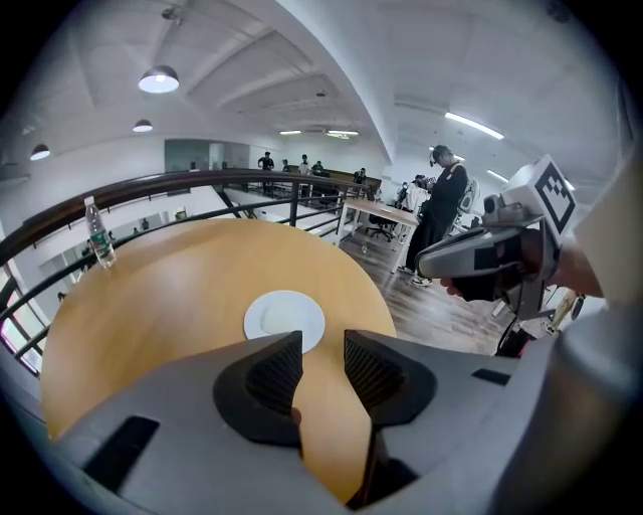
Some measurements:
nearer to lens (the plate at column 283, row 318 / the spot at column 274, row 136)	the plate at column 283, row 318
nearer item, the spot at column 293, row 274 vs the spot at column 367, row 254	the spot at column 293, row 274
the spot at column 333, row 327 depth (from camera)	28.5cm
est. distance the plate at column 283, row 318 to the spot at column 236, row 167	752.6cm
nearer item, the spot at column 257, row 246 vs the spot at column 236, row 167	the spot at column 257, row 246
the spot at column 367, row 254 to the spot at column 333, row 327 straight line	224.1cm
